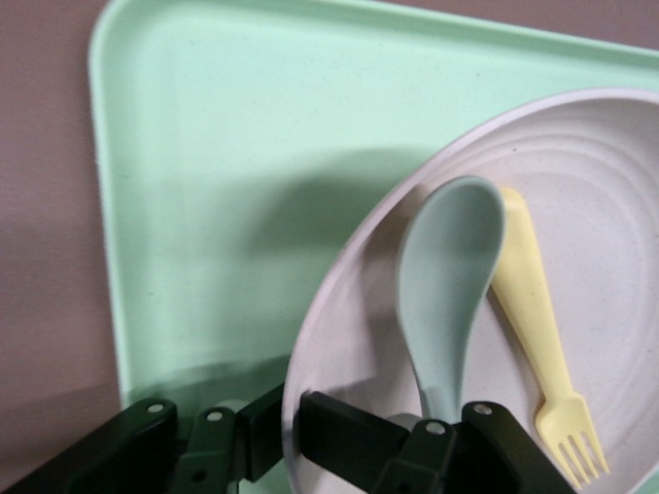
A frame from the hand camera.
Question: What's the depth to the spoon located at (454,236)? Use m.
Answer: Approx. 0.128 m

